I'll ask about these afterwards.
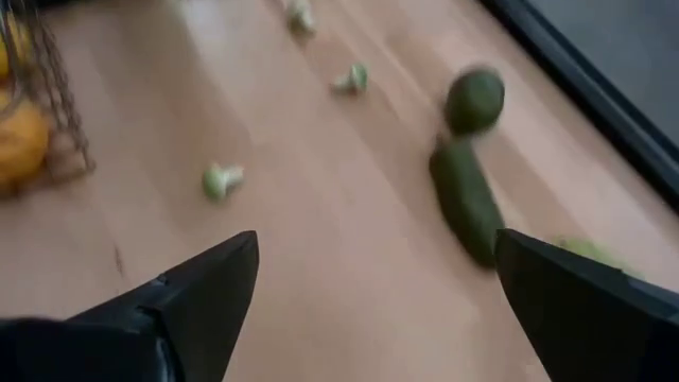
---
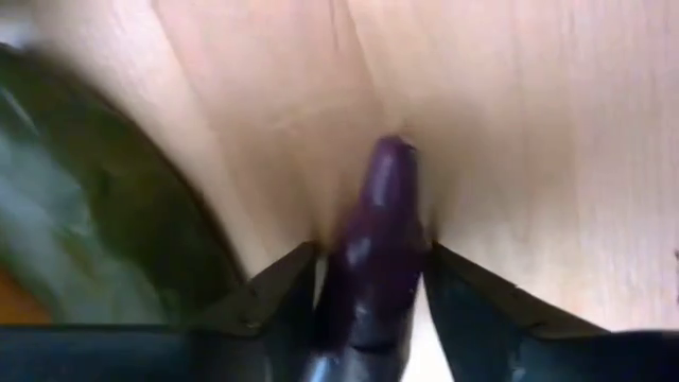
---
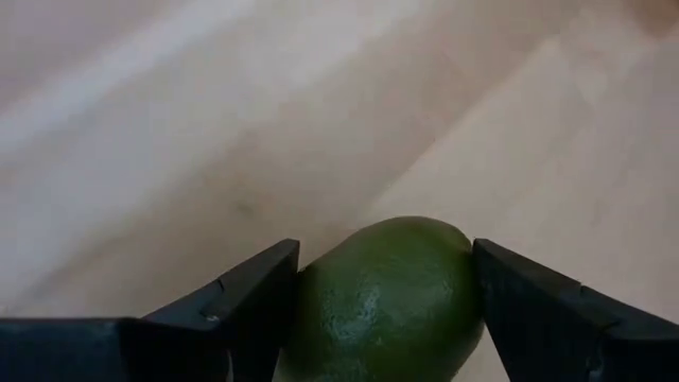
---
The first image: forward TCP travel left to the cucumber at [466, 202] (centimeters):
19.3
